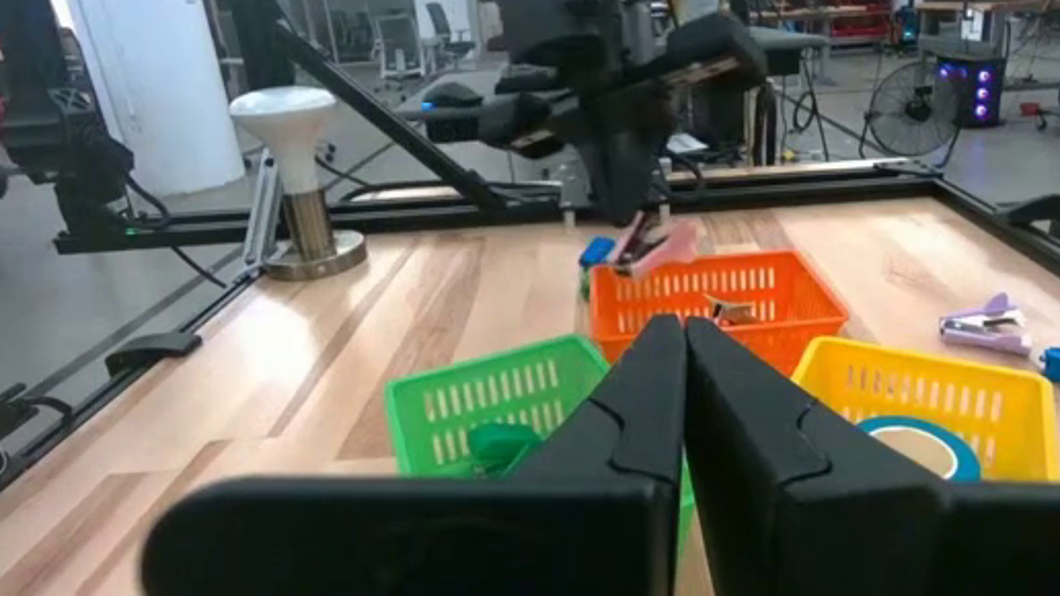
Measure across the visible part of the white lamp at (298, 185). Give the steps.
Real size ≈ 17.8 cm
Edge pixels: (279, 90), (317, 275)
Size in pixels = √((317 - 279)² + (275 - 90)²) = 189 px
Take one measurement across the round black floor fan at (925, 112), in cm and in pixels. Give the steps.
Real size ≈ 46.7 cm
Edge pixels: (869, 105), (957, 117)
Size in pixels = √((957 - 869)² + (117 - 105)²) = 89 px
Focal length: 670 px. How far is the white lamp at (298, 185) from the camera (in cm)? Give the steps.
Depth = focal length · real size / size in pixels = 670 · 17.8 / 189 = 63.1 cm
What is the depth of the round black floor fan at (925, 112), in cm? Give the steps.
Depth = focal length · real size / size in pixels = 670 · 46.7 / 89 = 351.6 cm
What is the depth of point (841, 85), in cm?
396.1
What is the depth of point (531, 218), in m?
0.764
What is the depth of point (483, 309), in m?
0.560
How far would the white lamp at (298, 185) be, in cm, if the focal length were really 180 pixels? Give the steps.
Depth = focal length · real size / size in pixels = 180 · 17.8 / 189 = 17.0 cm
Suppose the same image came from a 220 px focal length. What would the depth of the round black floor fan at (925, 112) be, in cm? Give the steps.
Depth = focal length · real size / size in pixels = 220 · 46.7 / 89 = 115.4 cm
